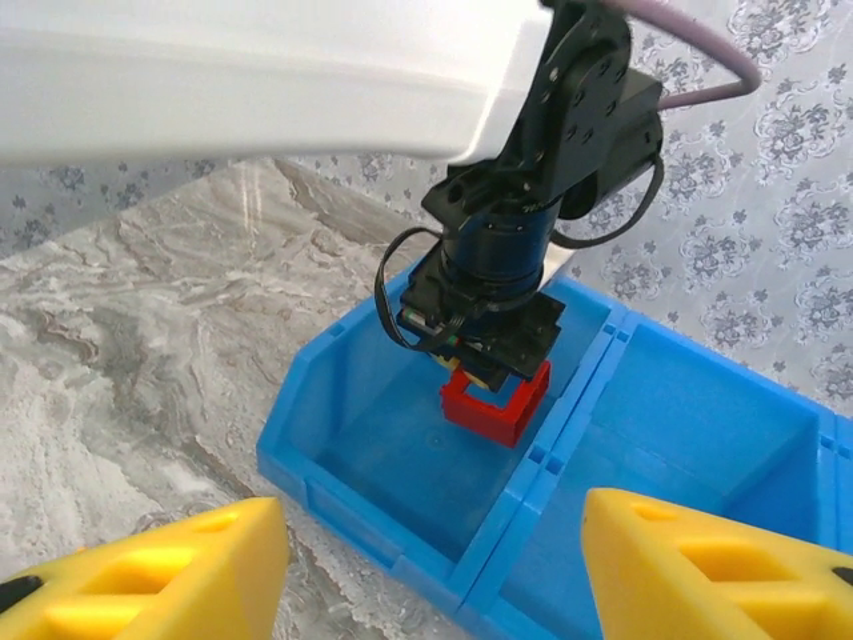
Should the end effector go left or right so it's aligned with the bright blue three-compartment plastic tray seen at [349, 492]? left
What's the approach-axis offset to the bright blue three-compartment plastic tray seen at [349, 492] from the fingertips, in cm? 16.6
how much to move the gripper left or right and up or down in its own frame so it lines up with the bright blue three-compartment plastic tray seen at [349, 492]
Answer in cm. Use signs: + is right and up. [-4.7, -15.2]
